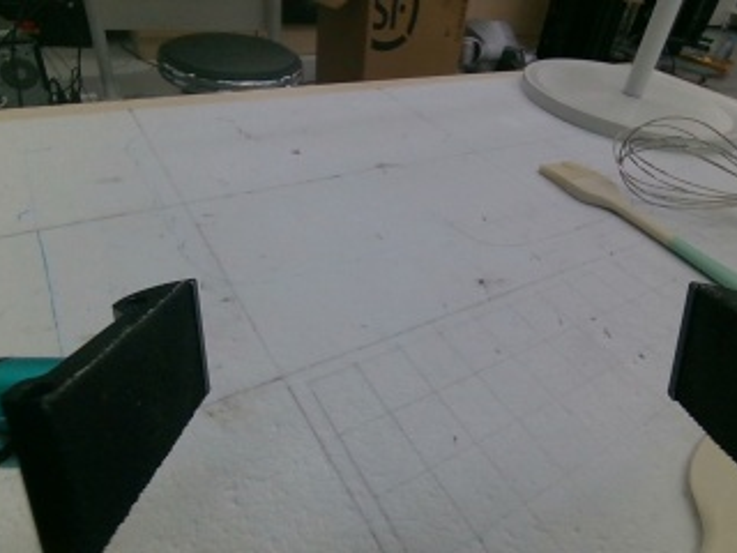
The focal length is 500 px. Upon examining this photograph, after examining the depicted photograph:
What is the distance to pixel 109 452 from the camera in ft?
0.215

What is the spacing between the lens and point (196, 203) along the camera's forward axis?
0.863 feet

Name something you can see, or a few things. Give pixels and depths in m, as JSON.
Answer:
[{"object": "whisk", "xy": [705, 157], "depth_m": 0.390}]

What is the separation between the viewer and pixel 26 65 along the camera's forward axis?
1347 mm

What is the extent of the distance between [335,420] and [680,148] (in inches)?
14.79

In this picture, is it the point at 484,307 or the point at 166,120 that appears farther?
the point at 166,120

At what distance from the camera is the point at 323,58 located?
181.0 cm

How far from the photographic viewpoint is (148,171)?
28.3 centimetres

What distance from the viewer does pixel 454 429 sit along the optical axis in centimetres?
17.0

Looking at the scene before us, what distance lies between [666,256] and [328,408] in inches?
8.29

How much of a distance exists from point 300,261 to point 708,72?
3.657 m

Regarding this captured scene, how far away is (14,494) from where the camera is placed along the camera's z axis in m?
0.136

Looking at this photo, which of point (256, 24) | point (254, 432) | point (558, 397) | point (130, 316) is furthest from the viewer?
point (256, 24)

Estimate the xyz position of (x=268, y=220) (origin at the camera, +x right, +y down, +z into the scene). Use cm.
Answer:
(-5.1, -2.9, 25.8)

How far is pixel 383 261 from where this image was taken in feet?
0.788

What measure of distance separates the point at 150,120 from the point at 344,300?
0.211 meters

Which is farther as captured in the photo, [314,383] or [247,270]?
[247,270]

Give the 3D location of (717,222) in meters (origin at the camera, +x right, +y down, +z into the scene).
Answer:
(0.221, -0.034, 0.305)
